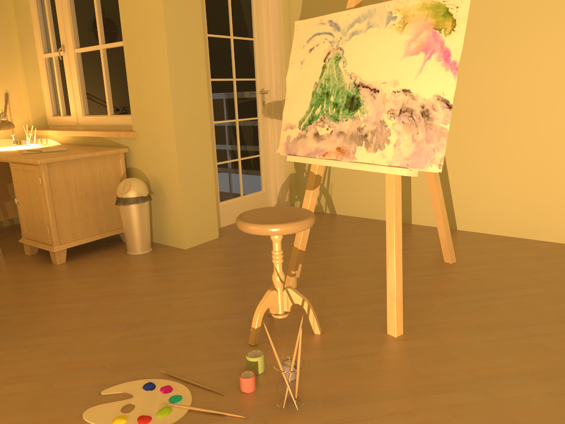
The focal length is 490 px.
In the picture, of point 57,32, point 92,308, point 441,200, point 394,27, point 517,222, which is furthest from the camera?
point 57,32

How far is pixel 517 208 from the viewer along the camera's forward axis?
3434mm

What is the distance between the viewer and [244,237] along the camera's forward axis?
3781mm

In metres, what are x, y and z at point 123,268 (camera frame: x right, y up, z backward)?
(-1.04, -0.37, -3.20)

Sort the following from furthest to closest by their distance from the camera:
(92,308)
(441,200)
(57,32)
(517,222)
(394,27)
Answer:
(57,32) > (517,222) > (441,200) > (92,308) > (394,27)

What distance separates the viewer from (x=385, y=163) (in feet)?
6.94

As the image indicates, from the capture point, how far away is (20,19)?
4.30 metres

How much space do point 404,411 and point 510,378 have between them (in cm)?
47

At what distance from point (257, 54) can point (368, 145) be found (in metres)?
2.34

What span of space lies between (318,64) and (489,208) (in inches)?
72.5

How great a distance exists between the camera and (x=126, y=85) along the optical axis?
12.4 feet

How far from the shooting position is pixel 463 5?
1.86 m

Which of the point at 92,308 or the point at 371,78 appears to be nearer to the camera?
the point at 371,78

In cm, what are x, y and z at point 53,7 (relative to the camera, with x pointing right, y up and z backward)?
(-194, 174, -415)

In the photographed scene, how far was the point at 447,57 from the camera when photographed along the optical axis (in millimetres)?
1909

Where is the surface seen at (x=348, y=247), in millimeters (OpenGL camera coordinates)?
(466, -246, -3429)

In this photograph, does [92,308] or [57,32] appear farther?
[57,32]

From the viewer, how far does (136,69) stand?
344 centimetres

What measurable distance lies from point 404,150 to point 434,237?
1.68 metres

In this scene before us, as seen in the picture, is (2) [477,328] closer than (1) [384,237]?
Yes

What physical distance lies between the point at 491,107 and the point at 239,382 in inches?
103

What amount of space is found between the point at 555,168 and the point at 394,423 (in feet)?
7.85

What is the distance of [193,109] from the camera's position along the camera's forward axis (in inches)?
136
